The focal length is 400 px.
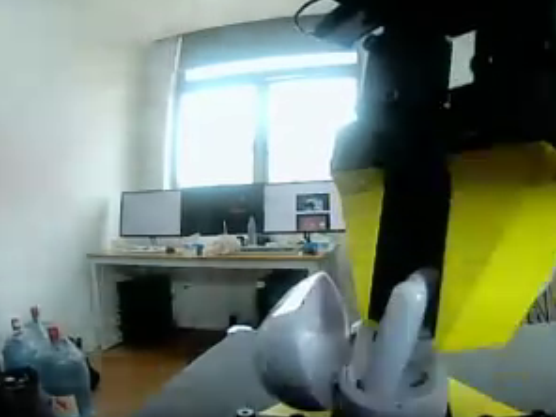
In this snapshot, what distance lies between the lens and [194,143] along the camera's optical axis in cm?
331.1

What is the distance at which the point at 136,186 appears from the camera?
327.8cm

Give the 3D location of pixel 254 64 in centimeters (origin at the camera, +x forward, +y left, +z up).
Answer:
(315.8, 24.3, 118.2)

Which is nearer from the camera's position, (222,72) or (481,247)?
(481,247)

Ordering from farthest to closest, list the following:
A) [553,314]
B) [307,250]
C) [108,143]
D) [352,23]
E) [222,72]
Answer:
[222,72]
[108,143]
[307,250]
[553,314]
[352,23]

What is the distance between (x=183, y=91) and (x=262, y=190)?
1.349 m

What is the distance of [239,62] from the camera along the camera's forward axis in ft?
10.471

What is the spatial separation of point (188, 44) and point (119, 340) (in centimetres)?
253.7

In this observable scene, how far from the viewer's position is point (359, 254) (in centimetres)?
9.3

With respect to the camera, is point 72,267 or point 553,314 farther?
point 72,267

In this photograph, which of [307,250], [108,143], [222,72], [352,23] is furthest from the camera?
[222,72]

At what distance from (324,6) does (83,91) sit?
1.924 meters

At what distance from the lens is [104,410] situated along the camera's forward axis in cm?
173.3

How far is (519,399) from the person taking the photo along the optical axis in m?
0.330

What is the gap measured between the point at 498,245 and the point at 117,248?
3.089 meters

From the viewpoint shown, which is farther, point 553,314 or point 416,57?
point 553,314

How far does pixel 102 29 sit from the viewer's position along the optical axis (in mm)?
2739

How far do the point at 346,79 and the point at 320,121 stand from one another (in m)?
0.387

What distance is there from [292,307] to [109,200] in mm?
3172

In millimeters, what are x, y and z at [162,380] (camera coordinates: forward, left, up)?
(2136, 740, -979)

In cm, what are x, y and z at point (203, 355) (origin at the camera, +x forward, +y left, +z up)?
(58.2, 12.5, -22.3)

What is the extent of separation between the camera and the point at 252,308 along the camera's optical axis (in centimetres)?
284.9

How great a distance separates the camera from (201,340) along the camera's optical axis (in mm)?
2846
